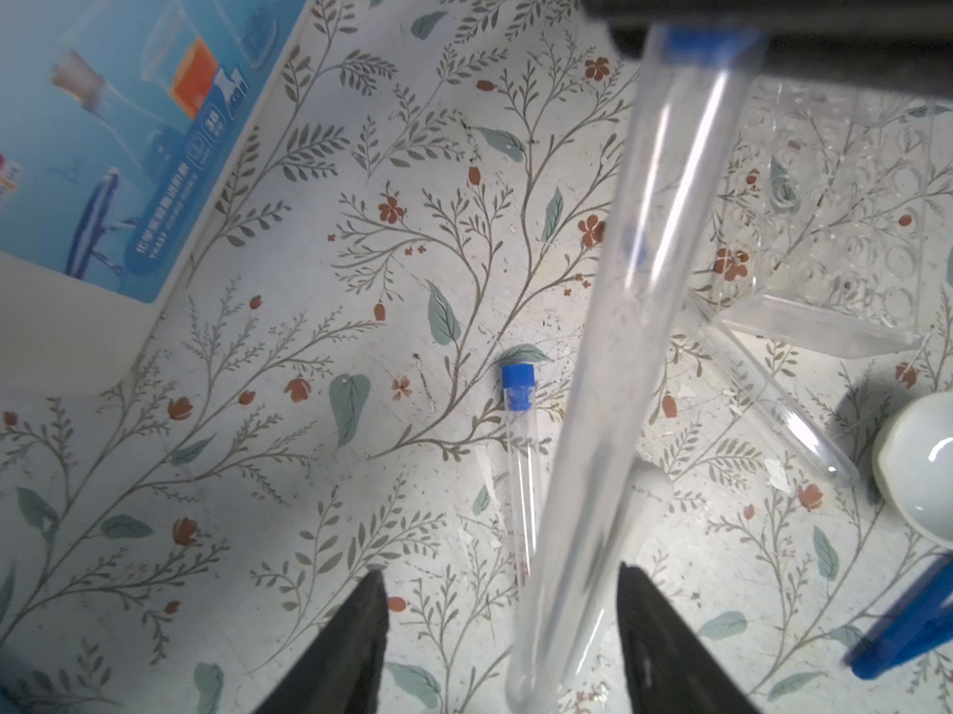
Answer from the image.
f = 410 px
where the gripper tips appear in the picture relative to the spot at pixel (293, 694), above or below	Above
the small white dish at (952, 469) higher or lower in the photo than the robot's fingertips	Higher
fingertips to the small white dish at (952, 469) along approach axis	0.085 m
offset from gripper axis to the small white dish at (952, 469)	Right: 0.215 m, down: 0.041 m
